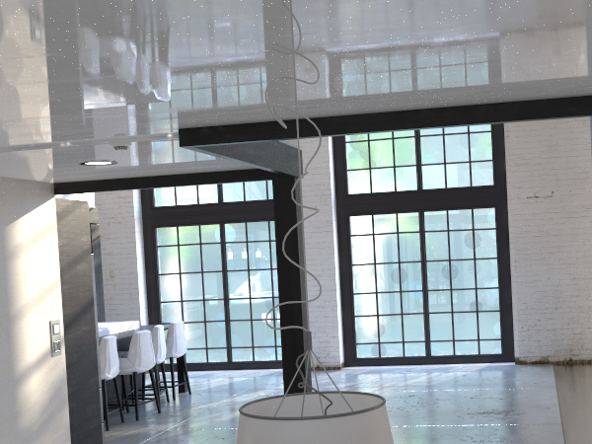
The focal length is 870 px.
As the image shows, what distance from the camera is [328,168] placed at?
12554 mm

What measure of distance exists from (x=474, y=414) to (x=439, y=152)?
16.3 feet

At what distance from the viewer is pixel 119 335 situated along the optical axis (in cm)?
993

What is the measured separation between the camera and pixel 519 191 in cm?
1183

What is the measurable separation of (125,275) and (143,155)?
334 inches

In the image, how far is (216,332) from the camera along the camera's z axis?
13.3 m

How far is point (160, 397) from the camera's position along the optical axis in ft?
35.8

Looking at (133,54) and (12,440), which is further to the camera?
(12,440)

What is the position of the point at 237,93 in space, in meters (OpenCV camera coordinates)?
(-0.22, -0.48, 3.33)

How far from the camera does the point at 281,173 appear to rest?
5679mm

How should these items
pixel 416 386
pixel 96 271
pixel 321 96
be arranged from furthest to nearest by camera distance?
1. pixel 96 271
2. pixel 416 386
3. pixel 321 96

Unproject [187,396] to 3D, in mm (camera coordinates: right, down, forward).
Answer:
(-1331, 2155, 10849)

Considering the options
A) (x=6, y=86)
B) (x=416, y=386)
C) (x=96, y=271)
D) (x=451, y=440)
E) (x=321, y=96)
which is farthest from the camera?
(x=96, y=271)

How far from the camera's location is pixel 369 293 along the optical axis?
1266cm

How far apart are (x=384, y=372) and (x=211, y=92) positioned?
9.04 meters

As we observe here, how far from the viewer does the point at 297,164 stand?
5.99 metres

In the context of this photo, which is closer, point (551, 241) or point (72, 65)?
point (72, 65)

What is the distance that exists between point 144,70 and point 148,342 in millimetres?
7031

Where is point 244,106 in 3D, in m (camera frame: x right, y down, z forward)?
(-0.21, -0.47, 3.62)

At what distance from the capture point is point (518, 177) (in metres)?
11.8

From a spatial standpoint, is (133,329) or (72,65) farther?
(133,329)

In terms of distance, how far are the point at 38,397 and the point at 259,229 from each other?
282 inches

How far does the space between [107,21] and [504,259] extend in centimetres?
1045
